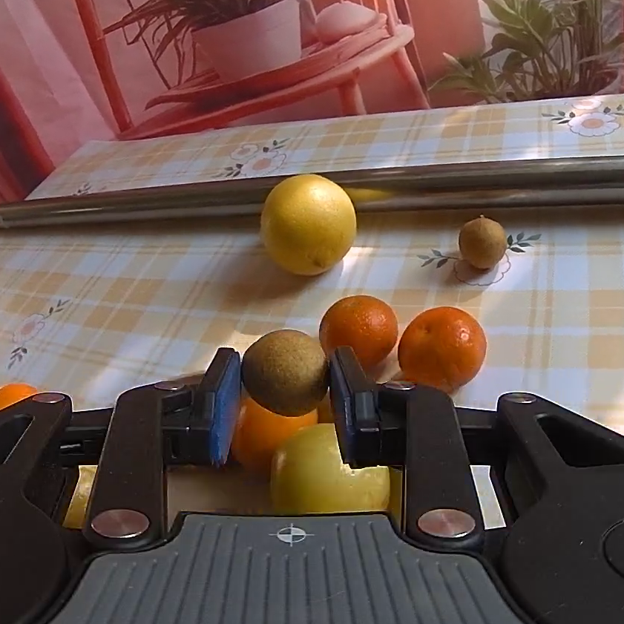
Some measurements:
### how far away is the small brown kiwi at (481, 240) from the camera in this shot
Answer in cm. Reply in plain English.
The depth of the small brown kiwi at (481, 240) is 28 centimeters.

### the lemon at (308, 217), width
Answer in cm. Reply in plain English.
The lemon at (308, 217) has a width of 5 centimeters.

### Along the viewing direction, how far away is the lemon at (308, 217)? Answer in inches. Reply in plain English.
The camera is separated from the lemon at (308, 217) by 12 inches.

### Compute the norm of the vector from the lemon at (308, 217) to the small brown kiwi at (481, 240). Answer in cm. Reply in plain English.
distance from the lemon at (308, 217) to the small brown kiwi at (481, 240) is roughly 9 centimeters

